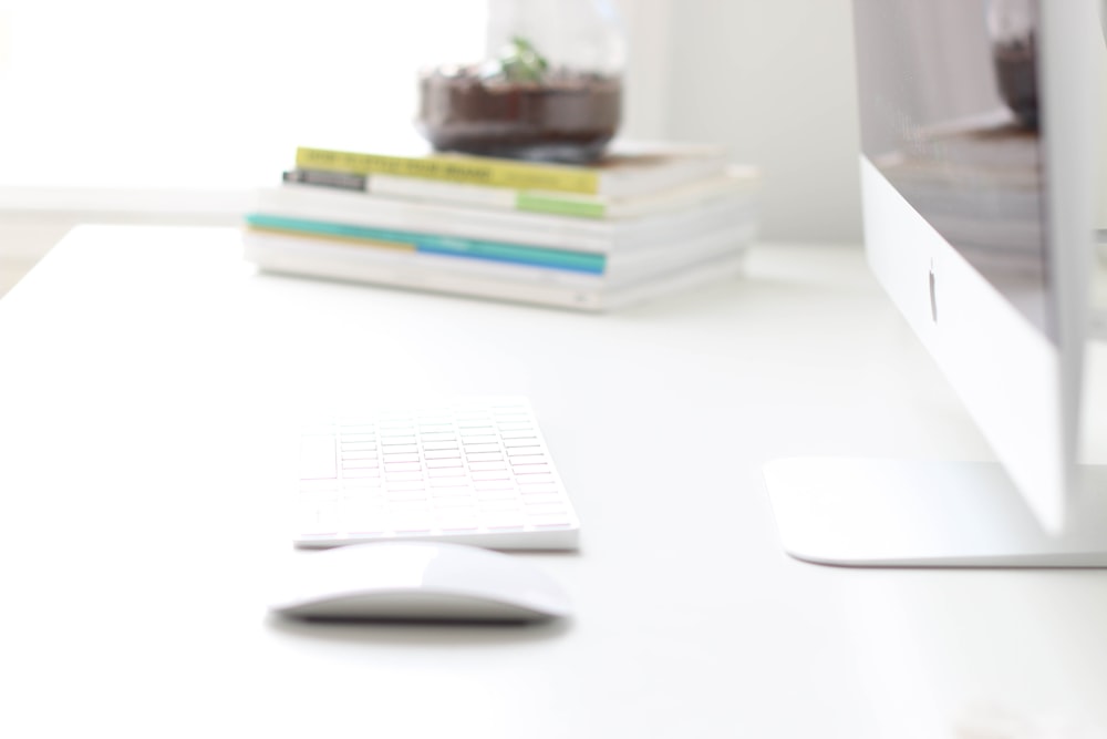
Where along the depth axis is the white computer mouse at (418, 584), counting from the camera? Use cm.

Approximately 81.2 cm

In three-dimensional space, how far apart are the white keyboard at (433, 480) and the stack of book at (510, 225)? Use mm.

Approximately 350 mm

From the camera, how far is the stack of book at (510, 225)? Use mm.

Approximately 1246 mm

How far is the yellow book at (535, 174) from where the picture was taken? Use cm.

Approximately 124.1 cm

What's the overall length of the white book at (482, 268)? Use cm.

Approximately 28.9 cm

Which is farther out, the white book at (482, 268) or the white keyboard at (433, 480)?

The white book

